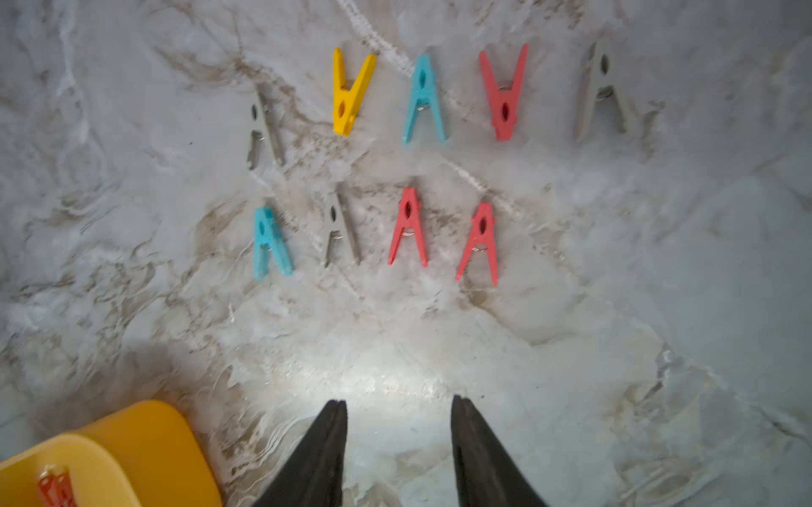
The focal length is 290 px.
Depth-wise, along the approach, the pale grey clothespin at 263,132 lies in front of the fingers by 173 millimeters.
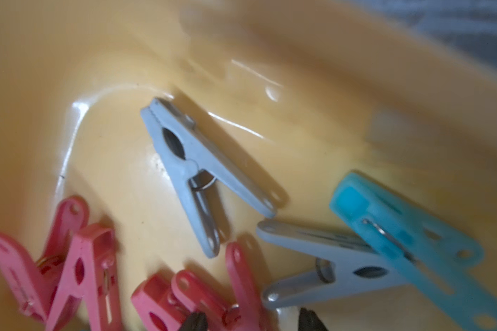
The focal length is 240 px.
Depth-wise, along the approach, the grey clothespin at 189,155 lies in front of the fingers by 14 millimeters.
